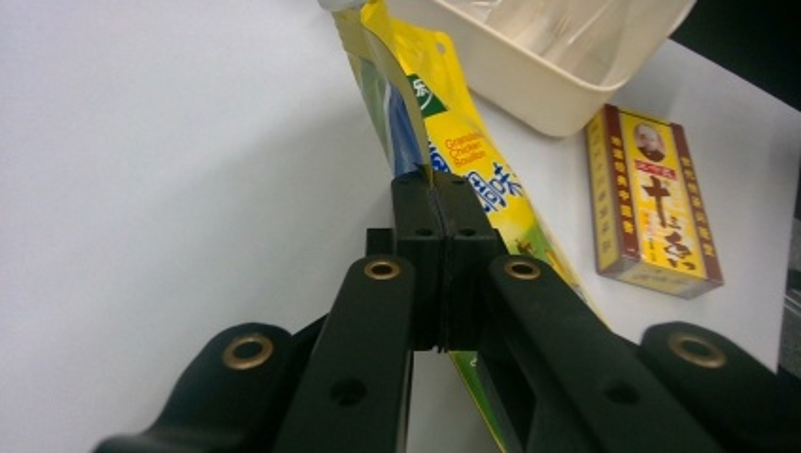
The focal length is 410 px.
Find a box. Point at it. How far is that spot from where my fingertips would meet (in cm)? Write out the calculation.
Where the fingertips would meet: at (418, 209), depth ≈ 10.8 cm
Box: at (654, 244), depth ≈ 21.8 cm
Ahead = object depth - fingertip depth = 21.8 - 10.8 = 11.0 cm
Right of the fingertips ≈ 13.1 cm
Down from the fingertips ≈ 1.4 cm
Total distance = sqrt(ahead^2 + right^2 + down^2) = sqrt(11.0^2 + 13.1^2 + 1.4^2) = 17.2 cm
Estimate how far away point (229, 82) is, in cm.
24.8
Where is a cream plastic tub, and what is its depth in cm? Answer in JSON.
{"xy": [548, 70], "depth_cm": 23.1}
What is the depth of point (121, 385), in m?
0.16
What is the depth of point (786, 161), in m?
0.33
